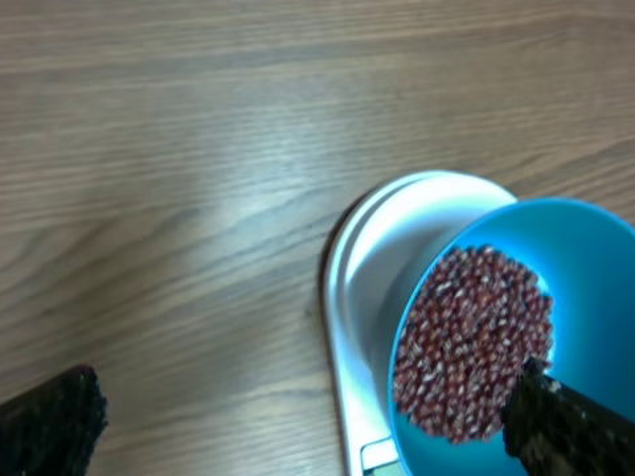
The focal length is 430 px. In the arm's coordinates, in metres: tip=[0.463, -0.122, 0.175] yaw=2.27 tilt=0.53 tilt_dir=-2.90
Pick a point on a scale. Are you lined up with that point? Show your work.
Scale: pixel (427, 204)
Going straight down, the gripper lands at: (240, 297)
Error right in the image ≈ 0.106 m
Error up in the image ≈ 0.058 m
Image right, in the arm's axes = (cos(yaw), sin(yaw)) = (cos(2.27), sin(2.27)) = (-0.644, 0.765)
Image up, in the arm's axes = (-sin(yaw), cos(yaw)) = (-0.765, -0.644)
Move = error right × image right + error up × image up = 0.106 × (-0.644, 0.765) + 0.058 × (-0.765, -0.644) = (-0.113, 0.044) m
New position = tip + move = (0.463, -0.122) + (-0.113, 0.044) = (0.350, -0.078) m
Distance to move = √((-0.113)² + 0.044²) = 0.121 m
Lined up (within 0.02 m)? 0.121 ≥ 0.02, so no
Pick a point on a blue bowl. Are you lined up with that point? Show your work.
Blue bowl: pixel (619, 319)
Going straight down, the gripper lands at: (240, 297)
Error right in the image ≈ 0.203 m
Error up in the image ≈ -0.007 m
Image right, in the arm's axes = (cos(yaw), sin(yaw)) = (cos(2.27), sin(2.27)) = (-0.644, 0.765)
Image up, in the arm's axes = (-sin(yaw), cos(yaw)) = (-0.765, -0.644)
Move = error right × image right + error up × image up = 0.203 × (-0.644, 0.765) + (-0.007) × (-0.765, -0.644) = (-0.125, 0.160) m
New position = tip + move = (0.463, -0.122) + (-0.125, 0.160) = (0.338, 0.038) m
Distance to move = √((-0.125)² + 0.160²) = 0.203 m
Lined up (within 0.02 m)? 0.203 ≥ 0.02, so no
